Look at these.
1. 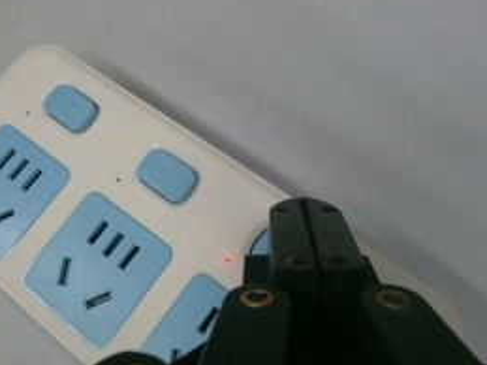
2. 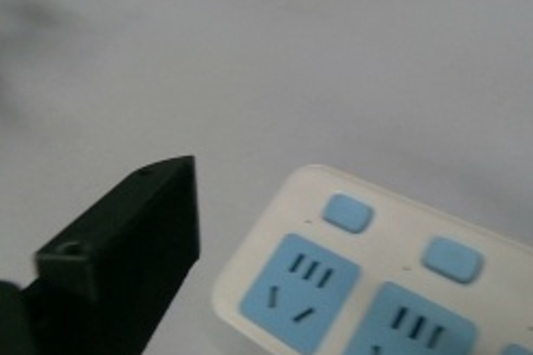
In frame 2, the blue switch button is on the right.
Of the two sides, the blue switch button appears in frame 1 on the left.
